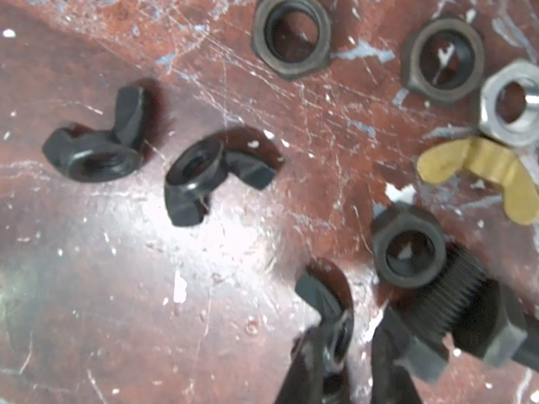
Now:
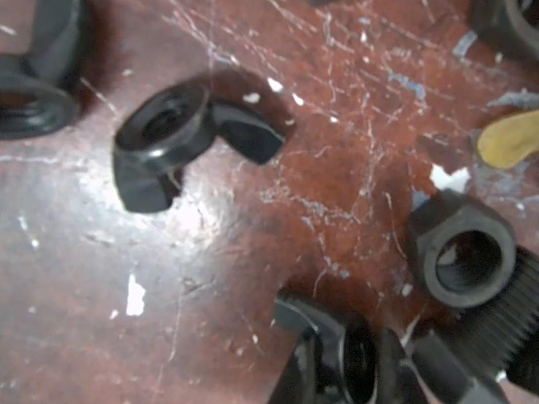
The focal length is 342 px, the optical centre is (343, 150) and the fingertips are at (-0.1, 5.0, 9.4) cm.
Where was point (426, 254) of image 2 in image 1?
[378, 249]
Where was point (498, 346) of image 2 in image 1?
[439, 317]
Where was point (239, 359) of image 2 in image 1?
[254, 336]
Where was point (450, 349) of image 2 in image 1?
[401, 319]
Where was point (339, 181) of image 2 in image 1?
[318, 199]
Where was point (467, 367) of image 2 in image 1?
[414, 332]
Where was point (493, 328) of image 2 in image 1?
[434, 303]
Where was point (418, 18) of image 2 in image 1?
[365, 82]
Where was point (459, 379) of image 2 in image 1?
[406, 339]
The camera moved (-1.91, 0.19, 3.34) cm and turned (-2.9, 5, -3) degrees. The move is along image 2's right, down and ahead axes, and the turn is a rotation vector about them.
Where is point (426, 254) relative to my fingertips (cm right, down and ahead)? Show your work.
Match in image 1: (378, 249)
Lens distortion: small
With the camera's turn undone = (378, 249) rotated by (2.9, -5, 3) degrees = (343, 231)
Disparity in x = 343 - 426 = -83 px
Pixels from centre = 343 - 343 = 0 px
Depth = (focal length * move right - pixels from centre * move ahead) / disparity = (342 * (-1.91) - 0 * 3.34) / (-83) = (-653.22 - 0) / (-83) = -653.22 / (-83) = 7.9 cm
Right of the camera = (x - centre x) * depth / focal length = (426 - 343) * 7.9 / 342 = 1.9 cm
Down from the camera = (y - centre y) * depth / focal length = (254 - 150) * 7.9 / 342 = 2.4 cm
From the fingertips = (right, down, depth) - fingertips = (1.9, 2.4, 7.9) - (-0.1, 5.0, 9.4) = (2.0, -2.6, -1.5) cm
Would closing now pinch that exact spot? no
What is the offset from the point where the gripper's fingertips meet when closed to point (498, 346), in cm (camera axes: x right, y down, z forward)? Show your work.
Match in image 1: (439, 317)
Lens distortion: small
With the camera's turn undone = (439, 317) rotated by (2.9, -5, 3) degrees = (398, 297)
Disparity in x = 398 - 498 = -100 px
Pixels from centre = 398 - 343 = 55 px
Depth = (focal length * move right - pixels from centre * move ahead) / disparity = (342 * (-1.91) - 55 * 3.34) / (-100) = (-653.22 - 183.7) / (-100) = -836.92 / (-100) = 8.4 cm
Right of the camera ≈ 3.8 cm
Down from the camera ≈ 4.5 cm
From the fingertips = (right, down, depth) - fingertips = (3.8, 4.5, 8.4) - (-0.1, 5.0, 9.4) = (3.9, -0.5, -1.0) cm
Would closing now pinch that exact spot? maybe
